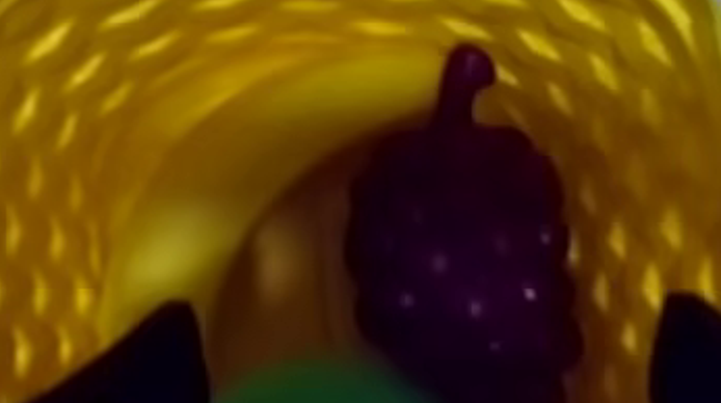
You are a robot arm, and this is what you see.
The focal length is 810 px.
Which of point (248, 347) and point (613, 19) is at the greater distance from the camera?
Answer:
Point (248, 347)
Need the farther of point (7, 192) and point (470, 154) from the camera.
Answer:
Point (470, 154)
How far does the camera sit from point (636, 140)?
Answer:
8.1 in
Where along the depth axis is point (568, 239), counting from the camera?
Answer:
8.6 in
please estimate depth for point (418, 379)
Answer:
8.3 in
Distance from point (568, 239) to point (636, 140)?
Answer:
1.3 in
